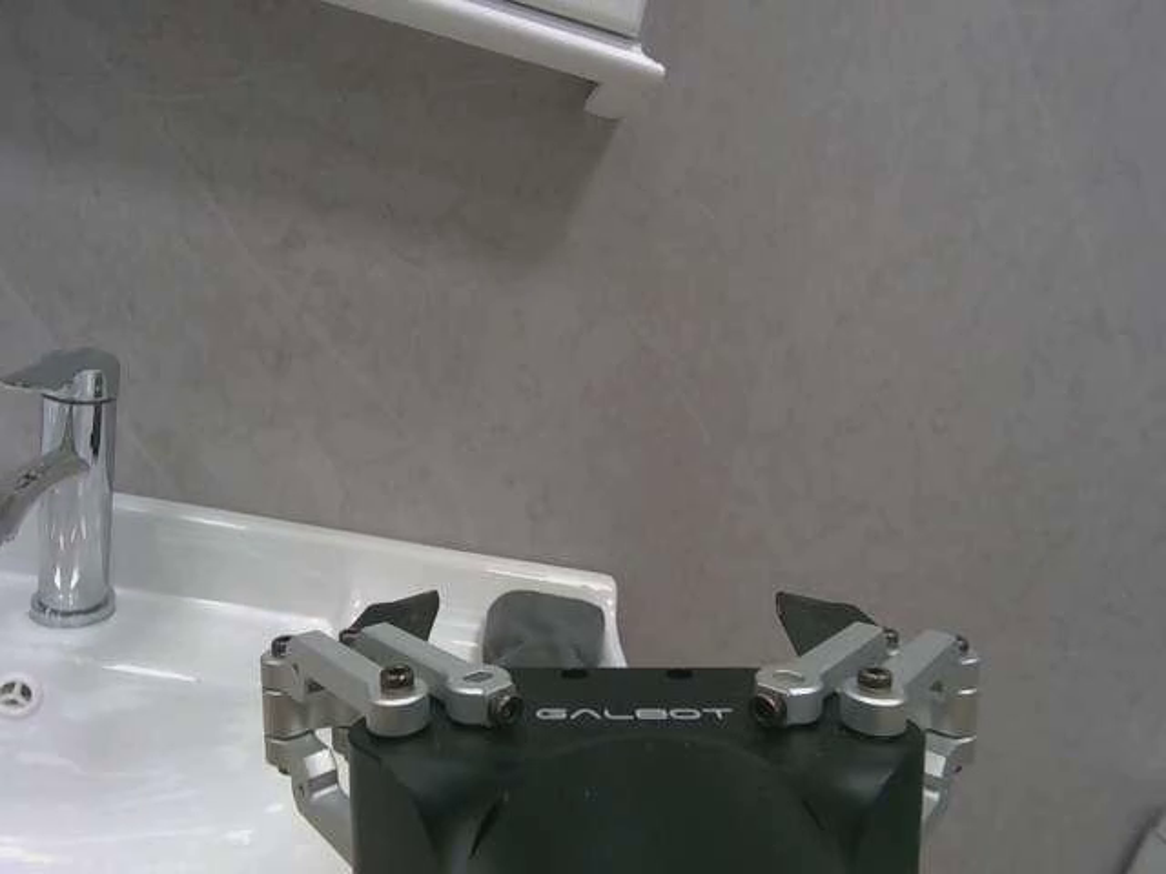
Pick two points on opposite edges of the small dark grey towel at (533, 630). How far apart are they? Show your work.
True size ≈ 8.7 cm
Endpoints: (485, 630), (602, 630)
Size in the image = 602 − 485 = 117 px
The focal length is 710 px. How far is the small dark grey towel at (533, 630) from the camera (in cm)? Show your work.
Depth = focal length × true size / size in the image = 710 × 8.7 / 117 = 52.8 cm
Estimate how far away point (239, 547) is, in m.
0.547
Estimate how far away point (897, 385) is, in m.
0.606
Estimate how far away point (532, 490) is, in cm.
59.9
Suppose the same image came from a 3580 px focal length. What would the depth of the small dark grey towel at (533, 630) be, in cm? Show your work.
Depth = focal length × true size / size in the image = 3580 × 8.7 / 117 = 266.2 cm
